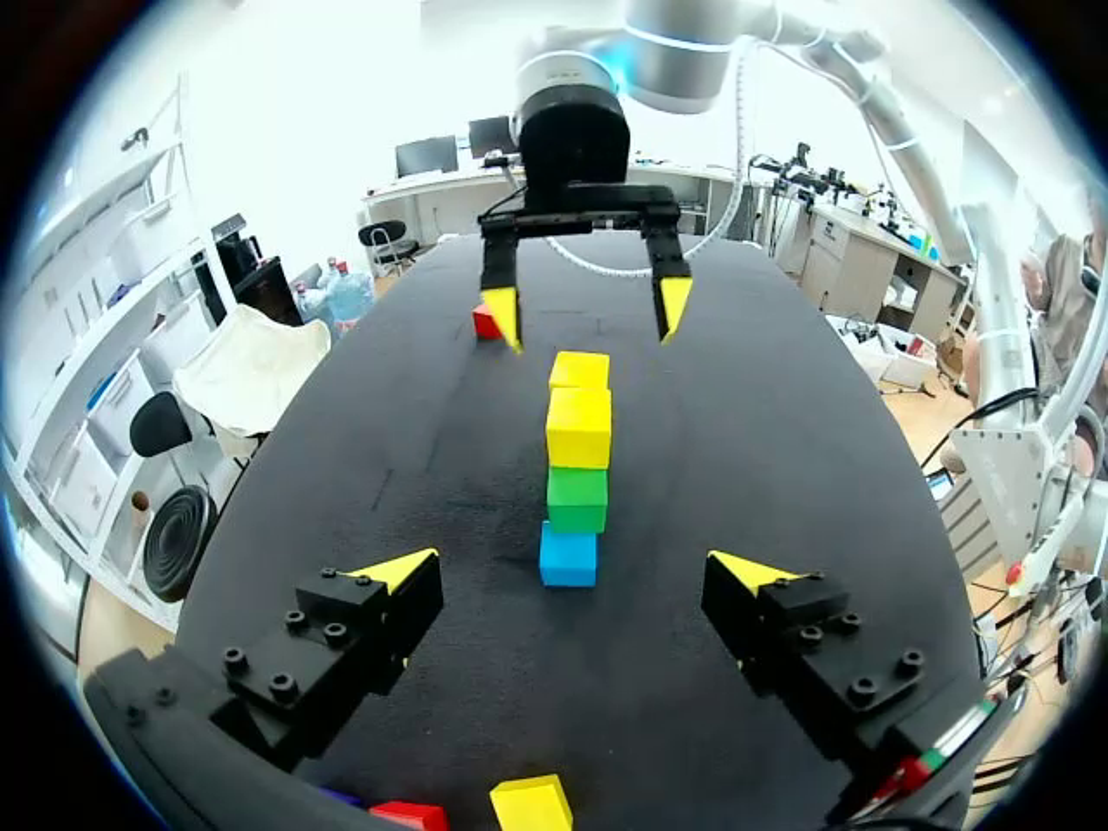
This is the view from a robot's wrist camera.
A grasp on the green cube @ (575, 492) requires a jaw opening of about 30 mm.
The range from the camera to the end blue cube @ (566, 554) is 188 mm.
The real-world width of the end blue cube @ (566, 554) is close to 30 mm.
